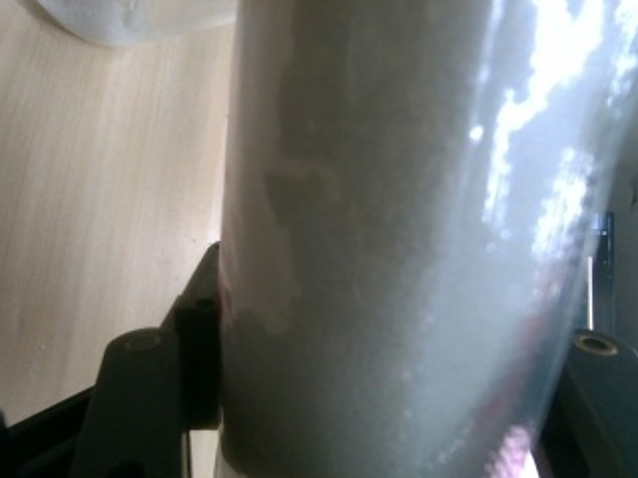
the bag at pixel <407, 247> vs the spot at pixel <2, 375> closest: The bag at pixel <407, 247>
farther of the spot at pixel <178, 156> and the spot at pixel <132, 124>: The spot at pixel <178, 156>
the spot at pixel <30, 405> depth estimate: 149 mm
